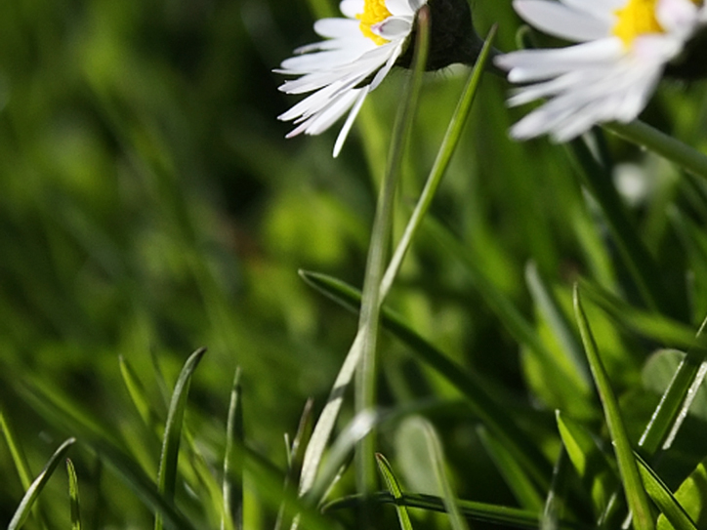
Relative to the camera, the sunlit grass blade at [382, 245] sits at a depth of 4 inches.
In this image, the depth of the grass blade at [439, 164] is roughly 4 inches.
